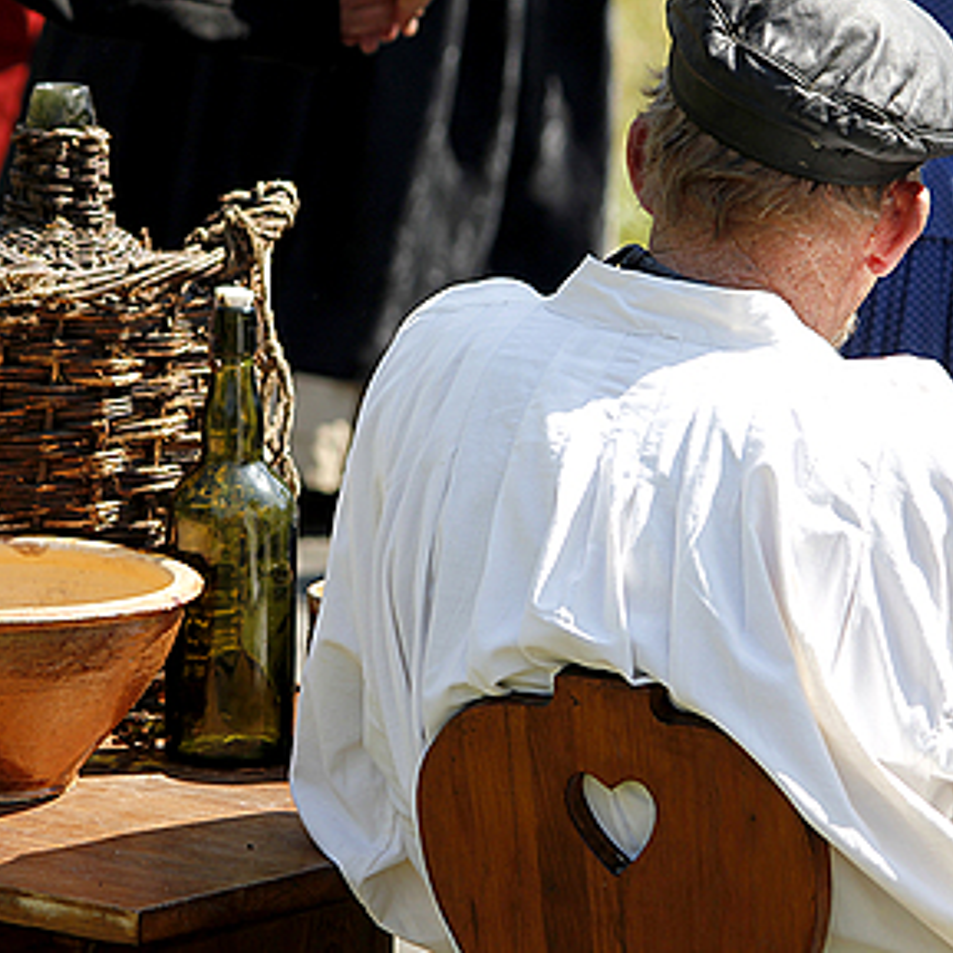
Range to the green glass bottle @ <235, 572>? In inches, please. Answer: 71.9 inches
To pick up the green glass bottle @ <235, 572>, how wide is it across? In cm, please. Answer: 7.0 centimeters
